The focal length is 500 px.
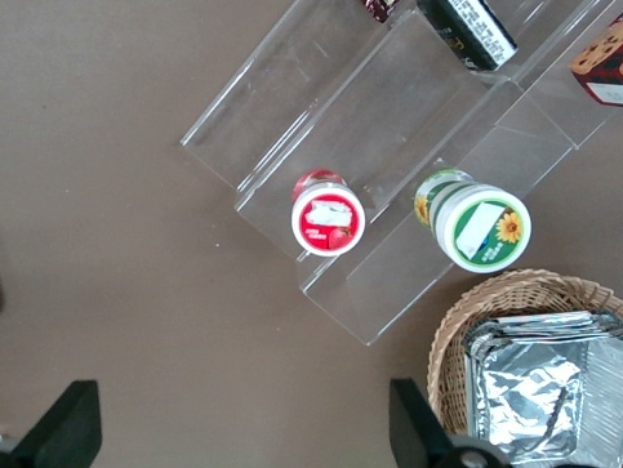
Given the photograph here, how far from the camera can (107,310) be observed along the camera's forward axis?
56.8 cm

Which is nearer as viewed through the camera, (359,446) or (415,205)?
(415,205)

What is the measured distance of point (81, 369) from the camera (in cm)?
59.0

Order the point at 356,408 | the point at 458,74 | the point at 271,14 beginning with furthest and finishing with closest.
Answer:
the point at 356,408, the point at 271,14, the point at 458,74

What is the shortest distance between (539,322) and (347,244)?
0.873 ft

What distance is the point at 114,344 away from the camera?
582 millimetres

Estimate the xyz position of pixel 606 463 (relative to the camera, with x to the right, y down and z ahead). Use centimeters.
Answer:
(31.6, 24.6, 56.3)

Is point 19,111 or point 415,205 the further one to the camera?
point 19,111

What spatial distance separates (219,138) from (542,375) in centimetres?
43.3

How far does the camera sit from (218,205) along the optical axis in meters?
0.537

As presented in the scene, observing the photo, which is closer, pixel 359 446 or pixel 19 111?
pixel 19 111

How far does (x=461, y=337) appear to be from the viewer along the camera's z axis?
1.772 feet

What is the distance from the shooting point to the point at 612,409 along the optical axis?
55.1cm

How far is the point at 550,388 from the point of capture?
1.865 feet

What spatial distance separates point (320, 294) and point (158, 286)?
237 mm

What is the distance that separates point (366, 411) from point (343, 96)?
39.4 cm

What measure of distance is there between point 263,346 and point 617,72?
0.438 meters

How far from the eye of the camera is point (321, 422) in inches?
24.71

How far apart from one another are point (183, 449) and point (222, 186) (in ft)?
1.138

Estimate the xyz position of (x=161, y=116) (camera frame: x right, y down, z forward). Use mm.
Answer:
(-157, -123, 505)

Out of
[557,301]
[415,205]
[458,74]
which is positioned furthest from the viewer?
[557,301]

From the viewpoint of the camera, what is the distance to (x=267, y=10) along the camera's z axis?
0.480 metres

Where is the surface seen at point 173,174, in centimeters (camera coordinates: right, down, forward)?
(-14.9, -6.4, 52.5)
